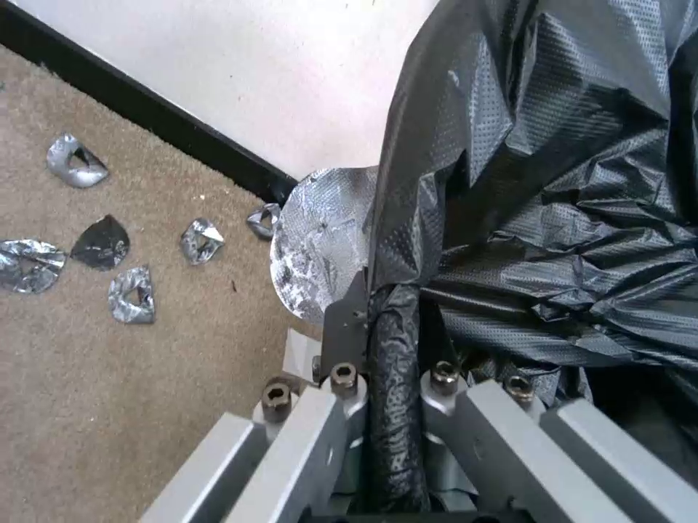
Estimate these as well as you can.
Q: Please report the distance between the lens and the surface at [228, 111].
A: Approximately 20.3 in.
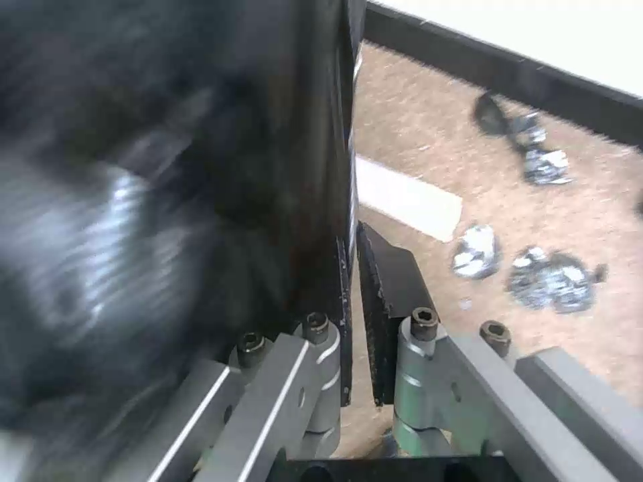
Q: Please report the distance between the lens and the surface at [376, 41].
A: Approximately 20.6 in.
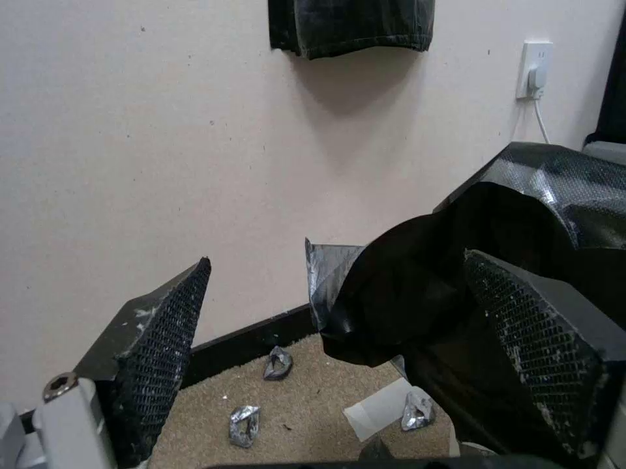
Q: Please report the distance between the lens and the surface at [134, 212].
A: Approximately 18.1 in.
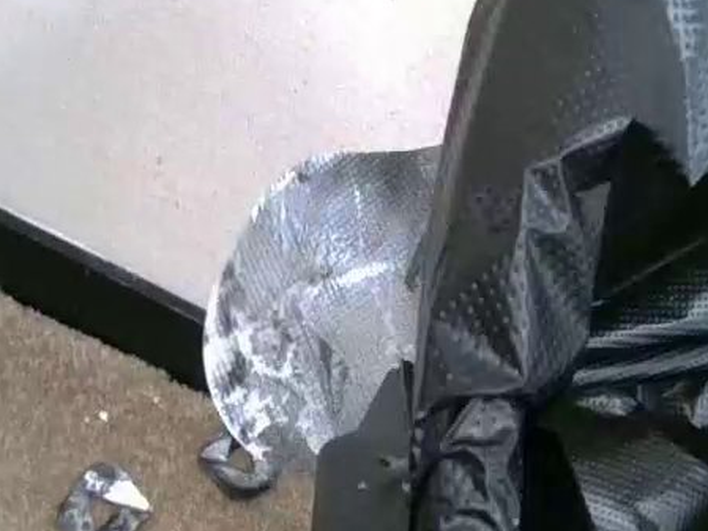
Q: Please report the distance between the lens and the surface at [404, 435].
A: Approximately 5.2 in.
